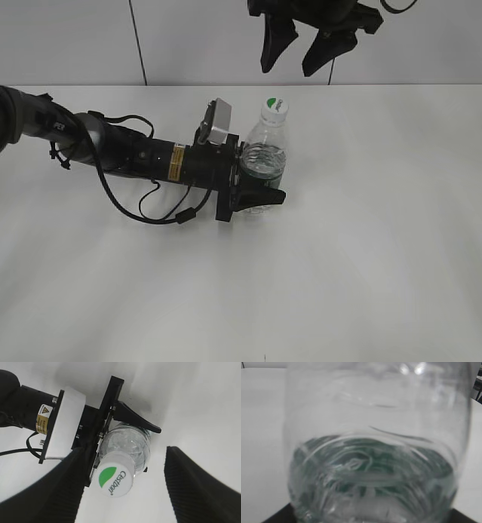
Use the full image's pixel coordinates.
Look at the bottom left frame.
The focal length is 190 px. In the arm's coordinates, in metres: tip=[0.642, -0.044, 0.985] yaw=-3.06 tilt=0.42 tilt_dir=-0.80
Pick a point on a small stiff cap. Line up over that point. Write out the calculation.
Small stiff cap: pixel (113, 481)
Going straight down, the gripper lands at: (152, 428)
Gap right in the image: about -0.014 m
Gap up in the image: about -0.022 m
Image right, in the arm's axes = (cos(yaw), sin(yaw)) = (cos(-3.06), sin(-3.06)) = (-0.997, -0.082)
Image up, in the arm's axes = (-sin(yaw), cos(yaw)) = (0.082, -0.997)
Move = gap right * image right + gap up * image up = -0.014 * (-0.997, -0.082) + (-0.022) * (0.082, -0.997) = (0.012, 0.023) m
New position = tip + move = (0.642, -0.044) + (0.012, 0.023) = (0.654, -0.021) m
Distance to move = sqrt(0.012^2 + 0.023^2) = 0.026 m
Lined up before moving (within 0.02 m)? 0.026 >= 0.02, so no
